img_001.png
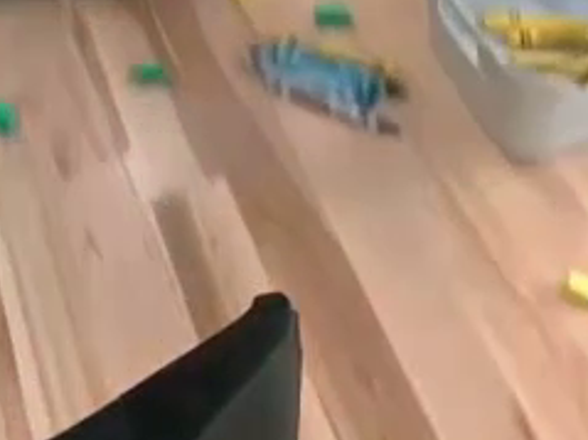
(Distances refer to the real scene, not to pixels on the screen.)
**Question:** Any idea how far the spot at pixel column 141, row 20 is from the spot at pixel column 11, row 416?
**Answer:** 27.1 centimeters

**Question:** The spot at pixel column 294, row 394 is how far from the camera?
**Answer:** 9.7 centimeters

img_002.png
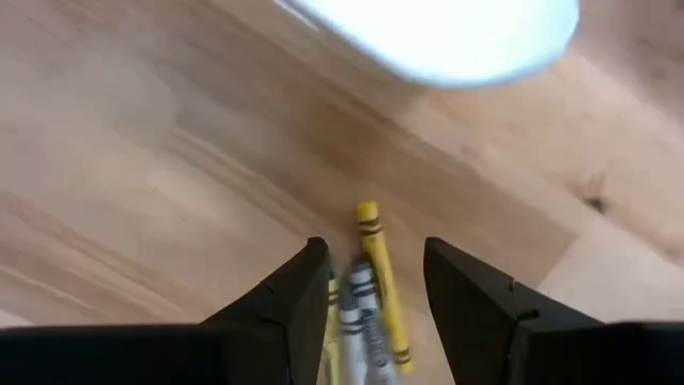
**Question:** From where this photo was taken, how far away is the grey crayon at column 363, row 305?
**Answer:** 15.2 centimeters

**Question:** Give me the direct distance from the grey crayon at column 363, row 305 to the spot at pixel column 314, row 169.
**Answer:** 6.3 centimeters

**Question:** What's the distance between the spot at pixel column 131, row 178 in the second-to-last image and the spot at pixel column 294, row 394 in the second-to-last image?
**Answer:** 40.0 centimeters

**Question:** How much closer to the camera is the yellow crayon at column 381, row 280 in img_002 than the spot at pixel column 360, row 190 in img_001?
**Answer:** 30.9 centimeters

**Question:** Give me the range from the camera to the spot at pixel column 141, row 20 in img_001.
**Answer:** 55.4 centimeters

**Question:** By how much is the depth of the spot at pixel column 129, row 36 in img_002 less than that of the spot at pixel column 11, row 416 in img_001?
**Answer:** 27.6 centimeters

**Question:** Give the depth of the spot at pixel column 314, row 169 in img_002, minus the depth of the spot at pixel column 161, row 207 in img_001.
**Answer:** -32.4 centimeters

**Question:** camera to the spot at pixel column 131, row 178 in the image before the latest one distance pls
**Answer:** 48.3 centimeters

